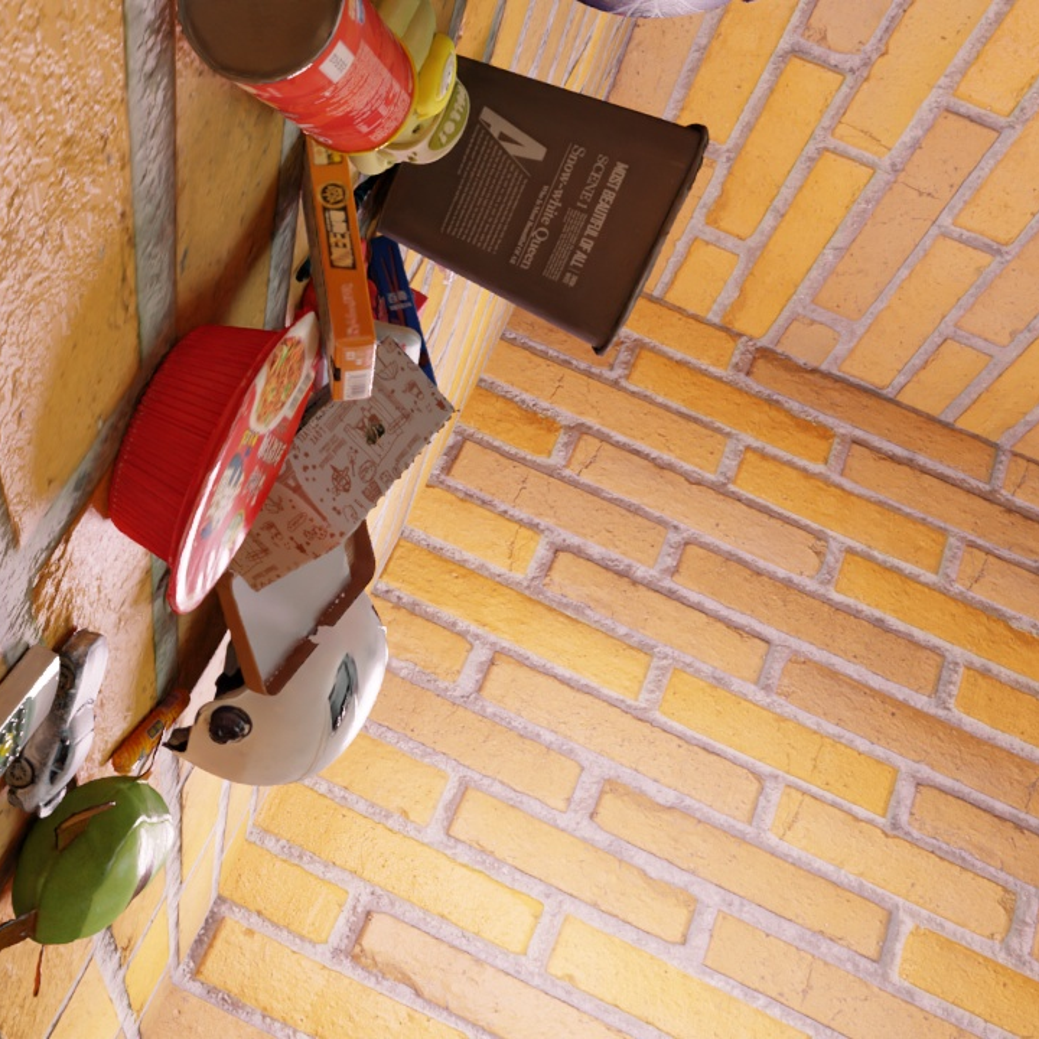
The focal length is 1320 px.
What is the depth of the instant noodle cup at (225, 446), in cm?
78.4
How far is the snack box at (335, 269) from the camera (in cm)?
81.0
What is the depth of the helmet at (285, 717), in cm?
126.4
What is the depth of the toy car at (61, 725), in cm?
81.7
